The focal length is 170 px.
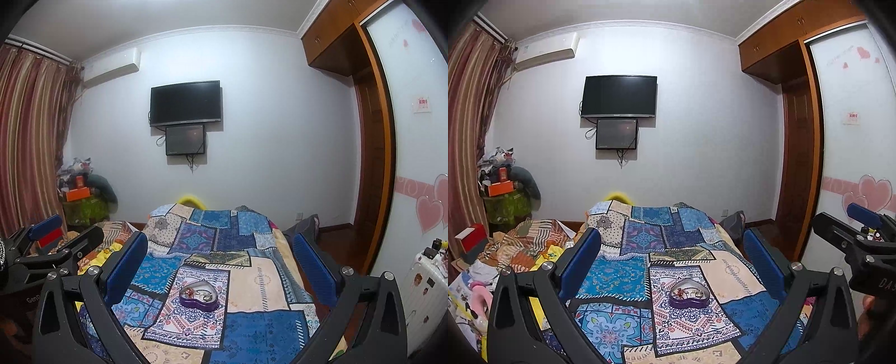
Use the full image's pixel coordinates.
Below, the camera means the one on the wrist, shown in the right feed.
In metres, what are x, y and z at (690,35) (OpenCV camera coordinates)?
(0.216, -1.765, 1.531)

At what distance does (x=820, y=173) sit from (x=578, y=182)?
83.94 inches

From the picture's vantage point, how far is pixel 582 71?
1363mm

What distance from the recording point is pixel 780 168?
205.9 cm

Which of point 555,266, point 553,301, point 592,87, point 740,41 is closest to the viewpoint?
point 553,301

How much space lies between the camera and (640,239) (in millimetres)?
777

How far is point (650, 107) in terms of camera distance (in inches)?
60.31

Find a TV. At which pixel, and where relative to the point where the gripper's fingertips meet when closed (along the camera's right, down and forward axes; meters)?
(618, 95), offset (-0.513, -0.838, 1.311)

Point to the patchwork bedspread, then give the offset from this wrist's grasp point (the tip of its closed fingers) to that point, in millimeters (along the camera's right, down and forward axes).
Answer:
(621,274), offset (-157, 254, 327)

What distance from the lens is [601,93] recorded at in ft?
4.580

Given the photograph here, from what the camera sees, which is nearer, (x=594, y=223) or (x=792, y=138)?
(x=594, y=223)

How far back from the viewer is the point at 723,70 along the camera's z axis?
169.4cm

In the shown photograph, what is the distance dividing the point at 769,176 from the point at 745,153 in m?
0.526

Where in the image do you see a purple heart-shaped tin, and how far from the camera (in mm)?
[688,295], 358 mm

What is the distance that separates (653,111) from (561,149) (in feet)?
3.307

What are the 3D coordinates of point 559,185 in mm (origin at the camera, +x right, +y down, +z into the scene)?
(-1168, 45, 1504)

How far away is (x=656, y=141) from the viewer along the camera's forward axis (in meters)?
1.670

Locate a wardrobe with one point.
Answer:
[853,140]

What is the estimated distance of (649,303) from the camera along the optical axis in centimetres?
35.0

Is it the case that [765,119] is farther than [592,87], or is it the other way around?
[765,119]

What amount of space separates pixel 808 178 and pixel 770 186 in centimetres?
61.9
